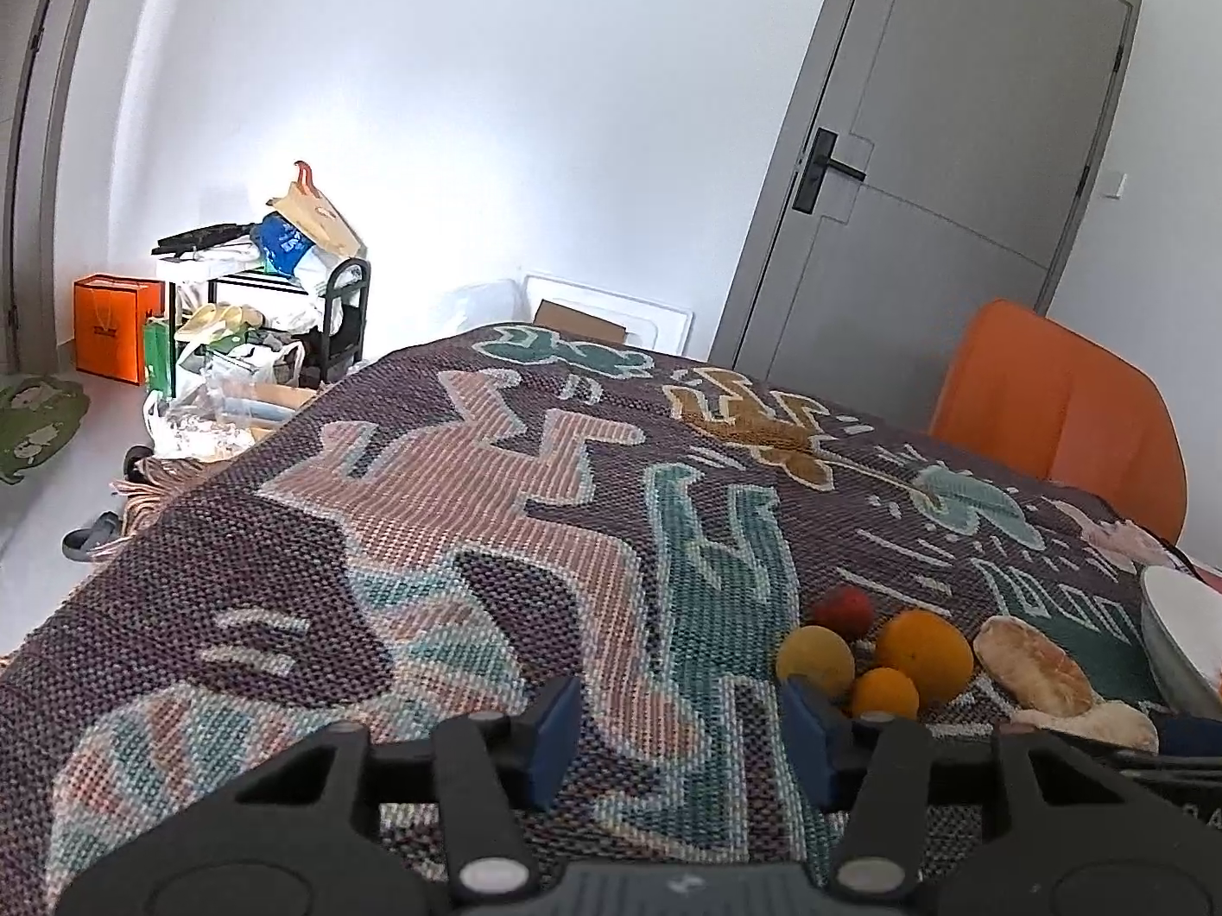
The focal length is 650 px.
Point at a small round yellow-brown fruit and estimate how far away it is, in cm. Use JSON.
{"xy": [818, 653], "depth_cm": 20.7}
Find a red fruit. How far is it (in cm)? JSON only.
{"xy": [846, 611], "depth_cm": 23.7}
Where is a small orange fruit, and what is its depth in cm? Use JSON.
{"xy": [885, 689], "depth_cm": 20.1}
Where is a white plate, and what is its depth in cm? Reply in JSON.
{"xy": [1197, 619], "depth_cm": 33.9}
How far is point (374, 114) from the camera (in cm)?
131.9
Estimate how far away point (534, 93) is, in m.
1.32
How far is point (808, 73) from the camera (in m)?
1.28
